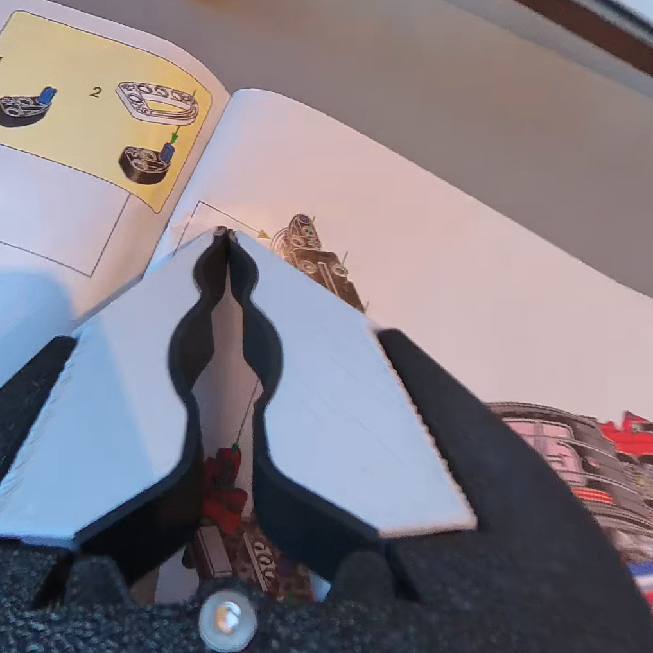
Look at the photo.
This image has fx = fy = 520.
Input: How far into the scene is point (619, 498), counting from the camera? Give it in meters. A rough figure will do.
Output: I'd say 0.20m.
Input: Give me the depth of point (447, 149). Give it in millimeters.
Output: Roughly 207mm.
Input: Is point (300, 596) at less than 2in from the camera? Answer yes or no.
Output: No
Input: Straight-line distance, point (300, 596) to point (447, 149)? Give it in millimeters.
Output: Around 162mm.
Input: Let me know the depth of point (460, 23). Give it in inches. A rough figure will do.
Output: About 9in from the camera.
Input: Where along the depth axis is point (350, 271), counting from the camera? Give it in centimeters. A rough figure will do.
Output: Estimated at 17cm.
